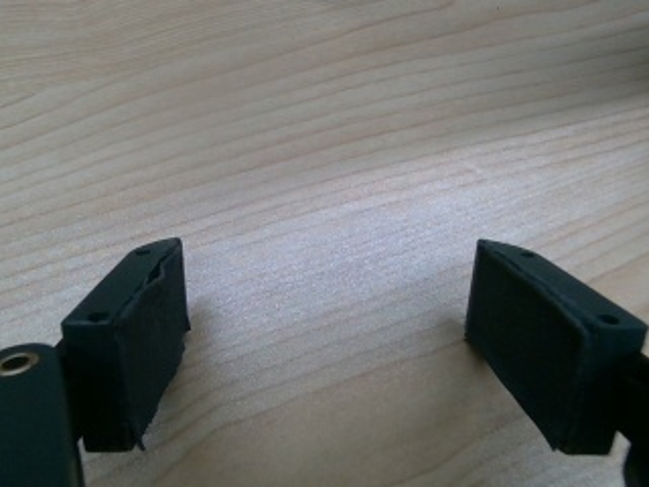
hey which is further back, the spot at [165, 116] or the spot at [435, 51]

My answer is the spot at [435, 51].

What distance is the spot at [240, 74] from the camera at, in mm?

Roughly 149mm.

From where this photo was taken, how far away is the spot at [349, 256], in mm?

Estimated at 117mm.

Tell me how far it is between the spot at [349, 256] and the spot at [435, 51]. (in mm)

Looks like 90mm.

